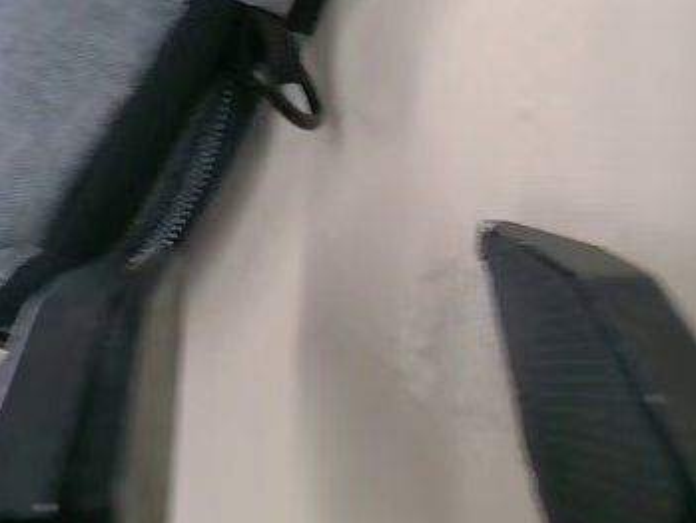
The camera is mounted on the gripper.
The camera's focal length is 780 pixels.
The camera sees the spot at [581, 288] at a depth of eight centimetres.
The camera sees the spot at [669, 190] at a depth of ten centimetres.
The camera sees the spot at [385, 302] at a depth of twelve centimetres.
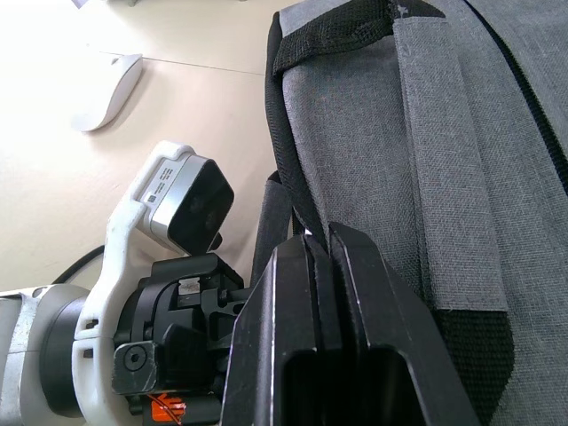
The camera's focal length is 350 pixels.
The camera sees the black strap handle at [332, 36] at a depth of thirteen centimetres.
The camera sees the spot at [548, 60] at a depth of thirteen centimetres.
The camera sees the spot at [447, 48] at a depth of twelve centimetres.
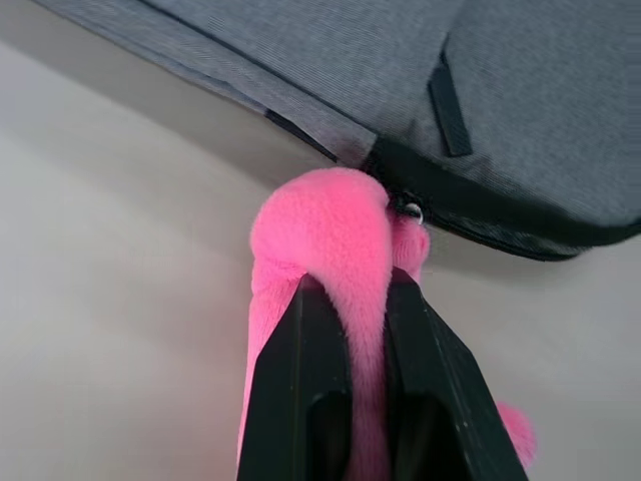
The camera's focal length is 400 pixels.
The camera sees the pink fluffy blob at [321, 229] at a depth of eight centimetres.
The camera sees the spot at [365, 82] at a depth of ten centimetres.
The camera sees the spot at [298, 194] at a depth of nine centimetres.
